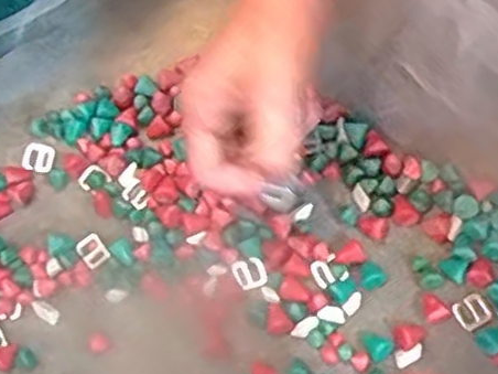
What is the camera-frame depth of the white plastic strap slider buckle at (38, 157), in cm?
48.8
